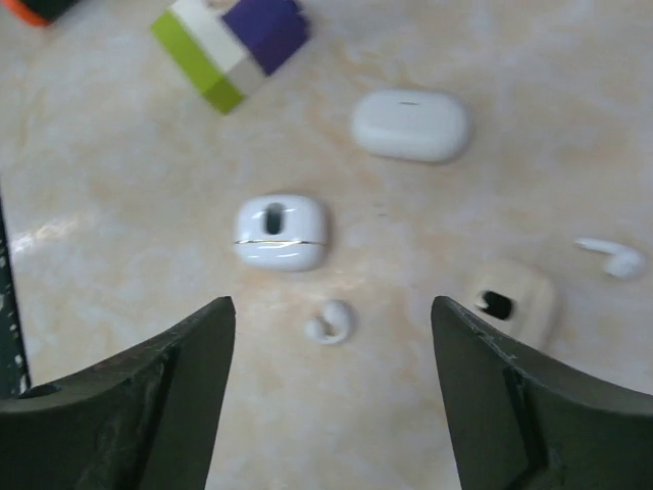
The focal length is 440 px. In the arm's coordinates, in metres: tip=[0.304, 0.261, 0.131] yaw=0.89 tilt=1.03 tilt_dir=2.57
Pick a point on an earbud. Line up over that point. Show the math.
Earbud: at (625, 264)
Going straight down, the gripper lands at: (370, 311)
Offset right in the image ≈ 0.137 m
Offset up in the image ≈ 0.023 m
Image right, in the arm's axes = (cos(yaw), sin(yaw)) = (cos(0.89), sin(0.89)) = (0.629, 0.777)
Image up, in the arm's axes = (-sin(yaw), cos(yaw)) = (-0.777, 0.629)
Move = offset right * image right + offset up * image up = 0.137 * (0.629, 0.777) + 0.023 * (-0.777, 0.629) = (0.068, 0.121) m
Target = tip + move = (0.304, 0.261) + (0.068, 0.121) = (0.372, 0.382) m
Length of the move = sqrt(0.068^2 + 0.121^2) = 0.139 m
Lined up already (within 0.02 m)? 0.139 >= 0.02, so no
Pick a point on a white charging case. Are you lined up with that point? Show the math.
White charging case: at (280, 230)
Going straight down, the gripper lands at: (370, 311)
Offset right in the image ≈ -0.049 m
Offset up in the image ≈ 0.045 m
Image right, in the arm's axes = (cos(yaw), sin(yaw)) = (cos(0.89), sin(0.89)) = (0.629, 0.777)
Image up, in the arm's axes = (-sin(yaw), cos(yaw)) = (-0.777, 0.629)
Move = offset right * image right + offset up * image up = -0.049 * (0.629, 0.777) + 0.045 * (-0.777, 0.629) = (-0.066, -0.010) m
Target = tip + move = (0.304, 0.261) + (-0.066, -0.010) = (0.238, 0.251) m
Length of the move = sqrt((-0.066)^2 + (-0.010)^2) = 0.067 m
Lined up (within 0.02 m)? 0.067 >= 0.02, so no
